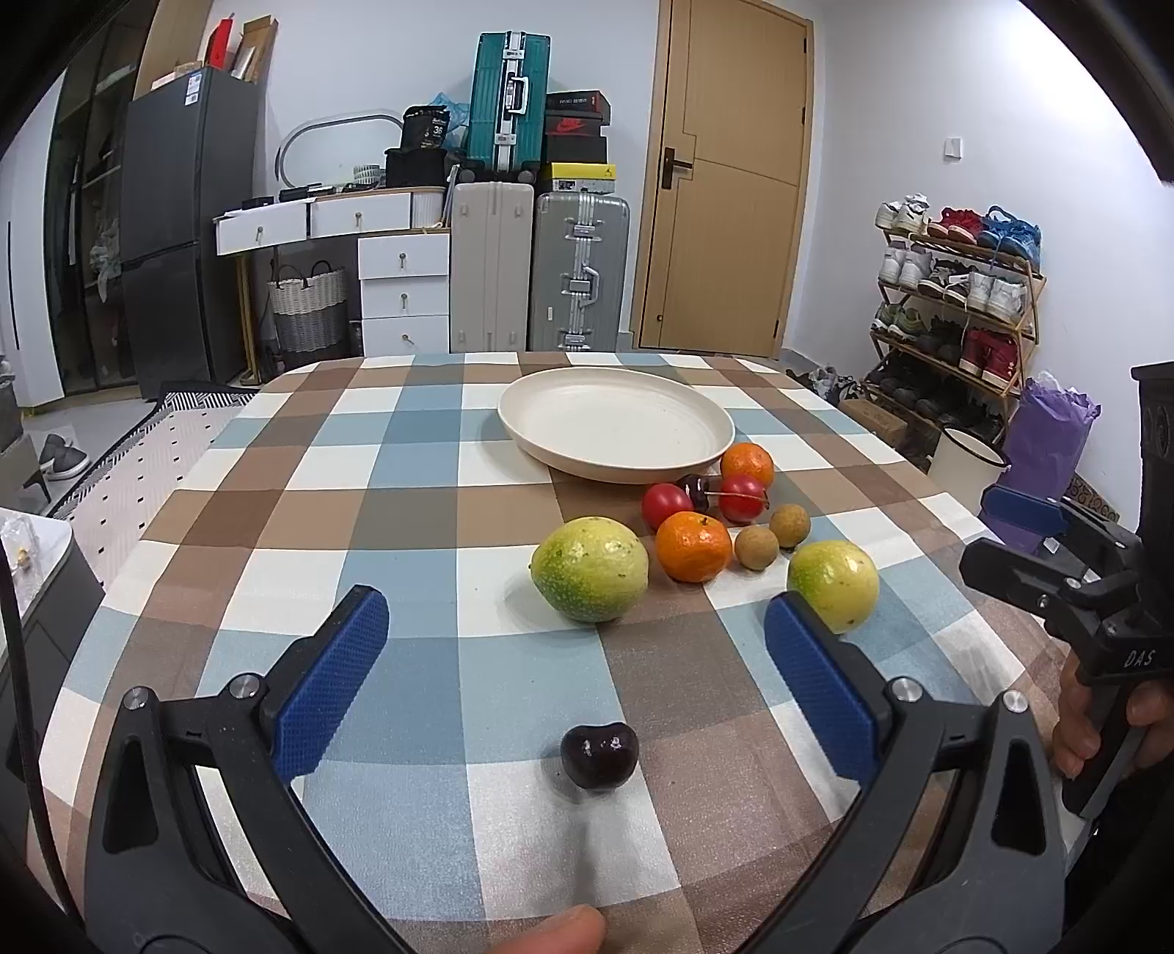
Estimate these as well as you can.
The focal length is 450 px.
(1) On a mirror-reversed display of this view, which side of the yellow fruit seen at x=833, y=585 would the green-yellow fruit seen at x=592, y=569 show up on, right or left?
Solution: right
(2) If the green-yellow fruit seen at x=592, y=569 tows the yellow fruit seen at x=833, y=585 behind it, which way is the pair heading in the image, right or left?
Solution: left
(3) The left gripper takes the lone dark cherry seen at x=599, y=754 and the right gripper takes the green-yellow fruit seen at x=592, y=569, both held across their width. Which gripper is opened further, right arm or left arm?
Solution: right arm
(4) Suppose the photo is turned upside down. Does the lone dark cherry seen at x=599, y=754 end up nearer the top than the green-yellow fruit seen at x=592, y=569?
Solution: yes
